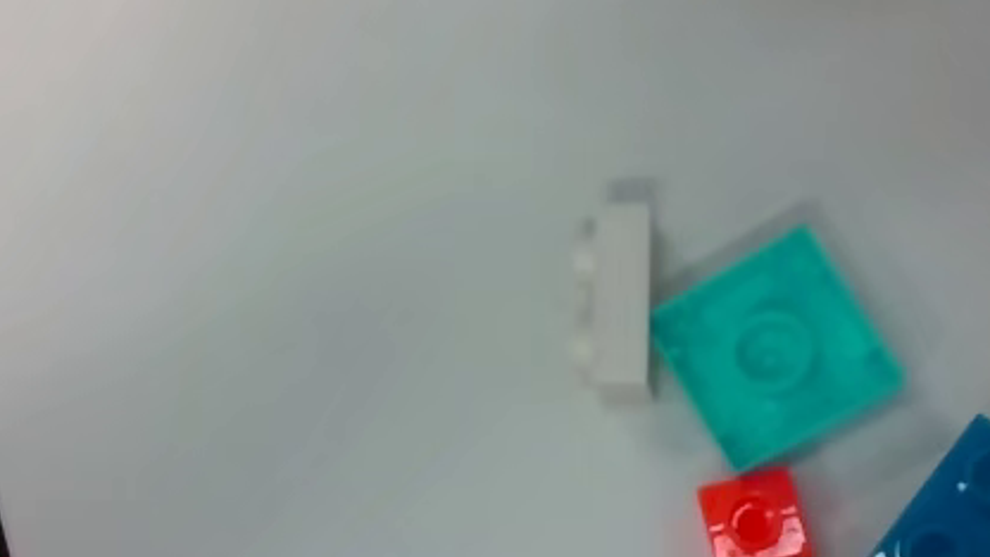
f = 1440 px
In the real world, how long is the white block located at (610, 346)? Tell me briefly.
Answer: Roughly 3 cm at its longest.
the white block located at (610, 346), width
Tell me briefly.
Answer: Probably around 1 cm.
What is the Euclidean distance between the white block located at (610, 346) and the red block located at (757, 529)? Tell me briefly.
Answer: ~4 cm
